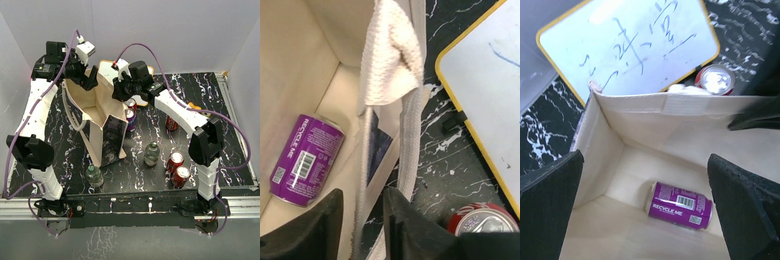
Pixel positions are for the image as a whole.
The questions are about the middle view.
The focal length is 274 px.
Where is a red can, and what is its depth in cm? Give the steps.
Location: (482, 220)
Edge pixels: (449, 220), (511, 216)
Size in pixels = √((511 − 449)² + (220 − 216)²) = 62 px
Actual size ≈ 5.3 cm
Distance from the camera = focal length × actual size ÷ size in pixels = 274 × 5.3 ÷ 62 = 23.4 cm
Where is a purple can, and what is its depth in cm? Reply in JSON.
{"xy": [306, 160], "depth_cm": 33.1}
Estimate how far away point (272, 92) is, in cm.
30.6
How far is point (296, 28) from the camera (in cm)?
29.4
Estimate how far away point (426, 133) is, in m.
0.376
